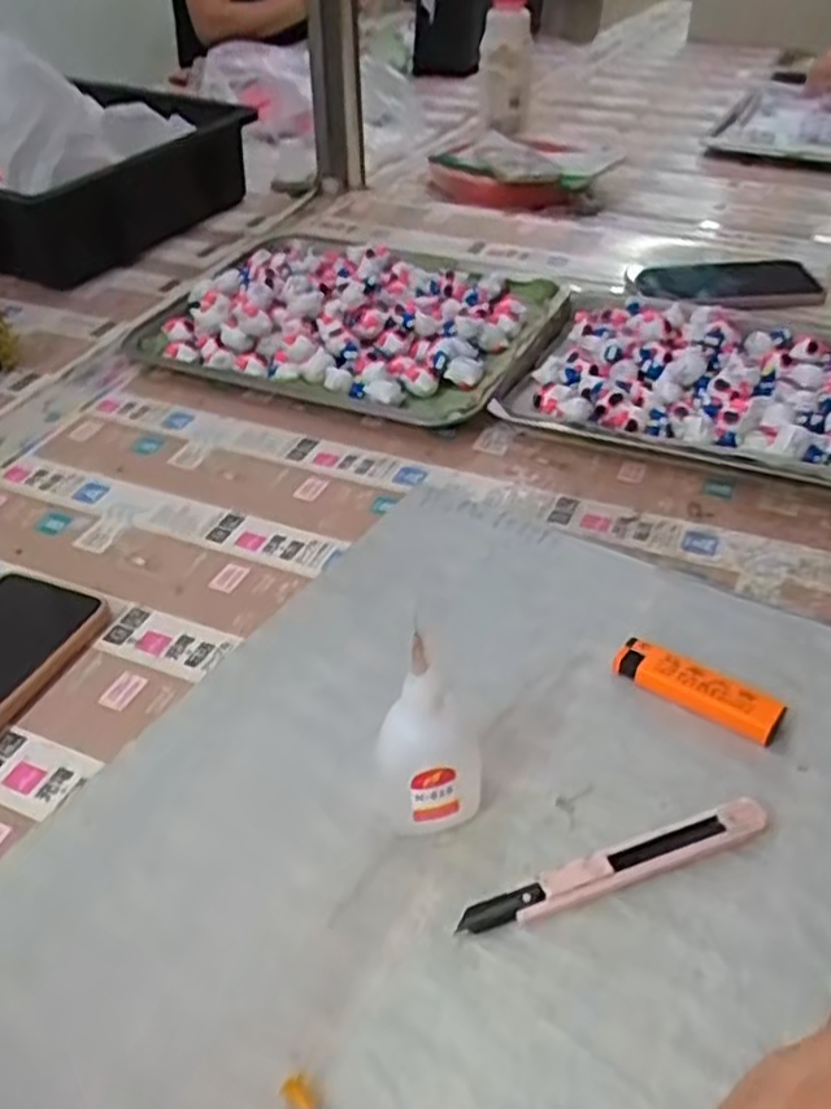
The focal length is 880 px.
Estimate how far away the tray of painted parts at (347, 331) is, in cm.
74.6
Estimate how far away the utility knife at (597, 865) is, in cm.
35.5
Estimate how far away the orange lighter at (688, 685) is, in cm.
42.9
